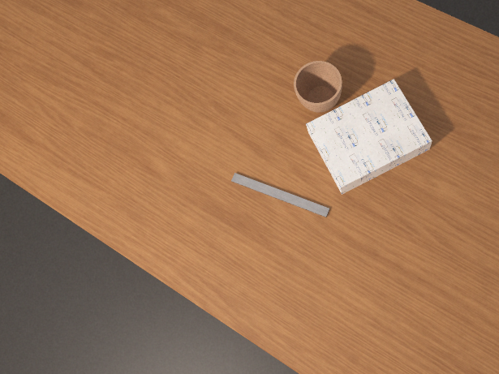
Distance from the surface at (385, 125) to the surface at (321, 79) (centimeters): 17
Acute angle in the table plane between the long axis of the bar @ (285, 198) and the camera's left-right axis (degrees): 24
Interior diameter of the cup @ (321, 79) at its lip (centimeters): 8
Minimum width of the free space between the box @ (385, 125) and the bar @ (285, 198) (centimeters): 4
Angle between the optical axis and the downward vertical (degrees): 19
